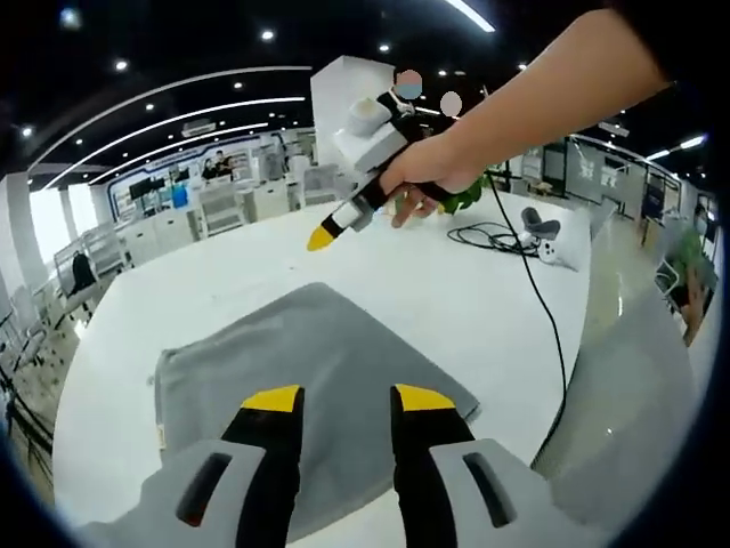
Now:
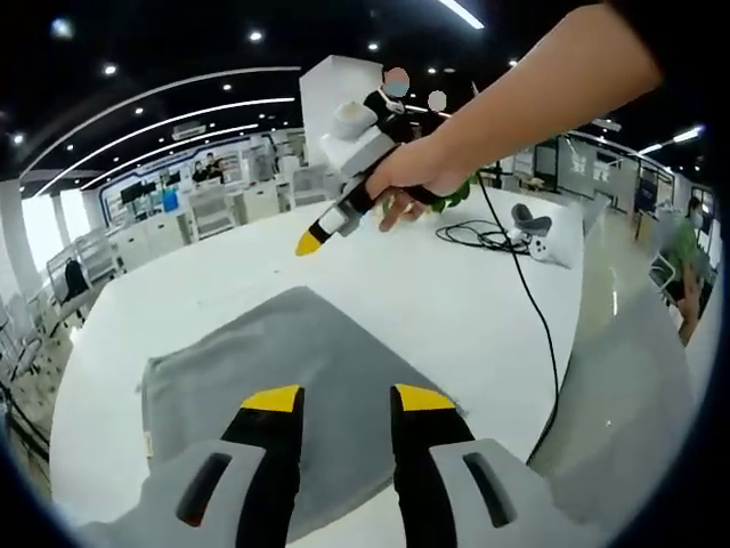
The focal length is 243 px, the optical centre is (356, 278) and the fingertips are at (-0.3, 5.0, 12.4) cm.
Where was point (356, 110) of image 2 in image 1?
[371, 106]
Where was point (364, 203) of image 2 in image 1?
[377, 199]
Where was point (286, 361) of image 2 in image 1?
[303, 356]
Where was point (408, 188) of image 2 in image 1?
[421, 185]
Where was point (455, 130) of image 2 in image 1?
[464, 132]
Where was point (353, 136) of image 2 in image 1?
[367, 132]
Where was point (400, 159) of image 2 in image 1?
[413, 156]
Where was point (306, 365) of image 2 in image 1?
[323, 361]
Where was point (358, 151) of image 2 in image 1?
[373, 146]
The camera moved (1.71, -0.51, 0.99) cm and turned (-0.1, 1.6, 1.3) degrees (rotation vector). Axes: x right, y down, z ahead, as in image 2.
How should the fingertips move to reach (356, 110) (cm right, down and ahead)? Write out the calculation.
Match in image 1: (371, 106)
Lens distortion: too large to triangulate
Estimated depth: about 20.2 cm
Right of the camera: about 0.0 cm
Down from the camera: about -17.0 cm
From the fingertips = (right, down, depth) - fingertips = (0.0, -17.0, 20.2) - (-0.3, 5.0, 12.4) = (0.3, -22.0, 7.8) cm
Between the fingers? no
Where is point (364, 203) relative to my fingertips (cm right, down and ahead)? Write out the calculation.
Match in image 1: (377, 199)
Lens distortion: too large to triangulate
Estimated depth: about 25.6 cm
Right of the camera: about 0.9 cm
Down from the camera: about -8.1 cm
From the fingertips = (right, down, depth) - fingertips = (0.9, -8.1, 25.6) - (-0.3, 5.0, 12.4) = (1.2, -13.1, 13.2) cm
Between the fingers? no
